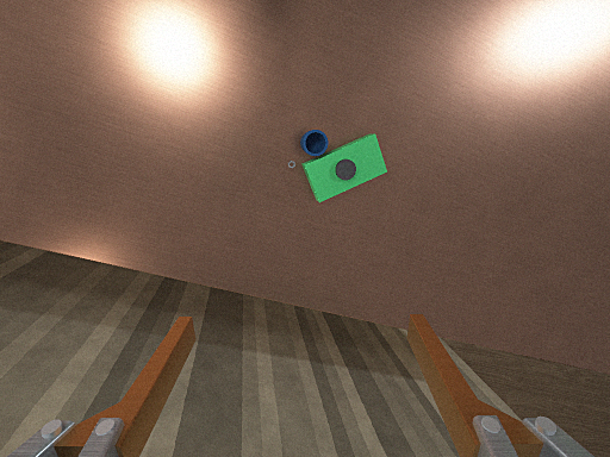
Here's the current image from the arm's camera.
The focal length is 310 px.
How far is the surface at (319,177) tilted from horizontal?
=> Around 0°.
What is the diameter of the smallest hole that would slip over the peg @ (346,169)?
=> Around 30 millimetres.
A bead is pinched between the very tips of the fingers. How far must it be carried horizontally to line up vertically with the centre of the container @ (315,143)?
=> Around 106 millimetres.
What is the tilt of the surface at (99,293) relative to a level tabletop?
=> Around 90°.
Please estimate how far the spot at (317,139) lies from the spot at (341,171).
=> Around 58 millimetres.
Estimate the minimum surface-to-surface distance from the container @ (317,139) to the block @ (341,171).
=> Around 5 millimetres.
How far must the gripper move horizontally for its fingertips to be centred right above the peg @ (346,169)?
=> Around 126 millimetres.
